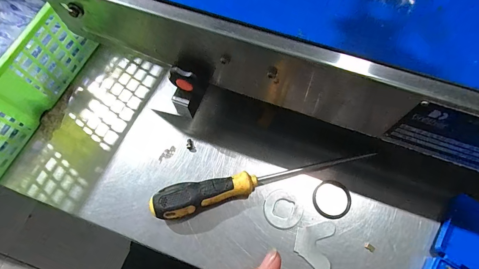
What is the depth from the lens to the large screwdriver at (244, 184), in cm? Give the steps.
Opposite edges: (163, 218), (367, 153)
Real size across the view ≈ 23.1 cm
Size in pixels = √((367 - 163)² + (218 - 153)²) = 214 px
Focal length ≈ 290 px
Distance = focal length × real size / size in pixels = 290 × 23.1 / 214 = 31.3 cm
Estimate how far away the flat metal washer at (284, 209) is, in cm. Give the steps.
Opposite edges: (283, 189), (283, 229)
Real size across the view ≈ 4.4 cm
Size in pixels = 229 - 189 = 40 px
Distance = focal length × real size / size in pixels = 290 × 4.4 / 40 = 31.9 cm
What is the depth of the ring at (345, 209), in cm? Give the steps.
Opposite edges: (331, 180), (331, 219)
Real size across the view ≈ 4.3 cm
Size in pixels = 219 - 180 = 39 px
Distance = focal length × real size / size in pixels = 290 × 4.3 / 39 = 32.0 cm
